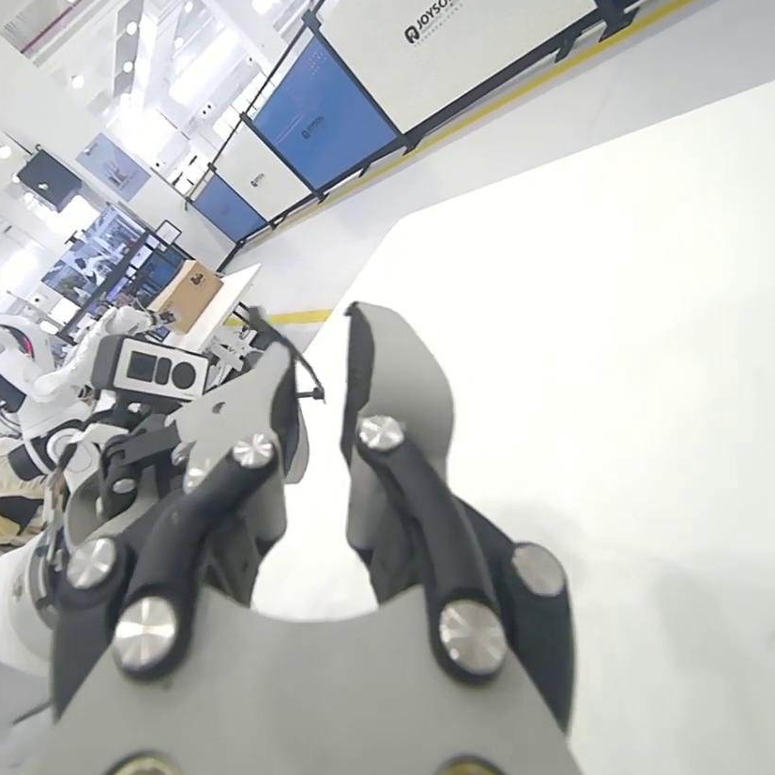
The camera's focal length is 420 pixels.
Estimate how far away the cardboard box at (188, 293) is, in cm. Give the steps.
Real span ≈ 25.1 cm
Edge pixels: (172, 313), (208, 270)
Span in the image = √((208 - 172)² + (313 - 270)²) = 56 px
Distance = focal length × real span / span in the image = 420 × 25.1 / 56 = 188.2 cm
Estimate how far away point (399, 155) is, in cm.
334.7
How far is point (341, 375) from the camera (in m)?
0.559
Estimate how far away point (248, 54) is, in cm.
474.6
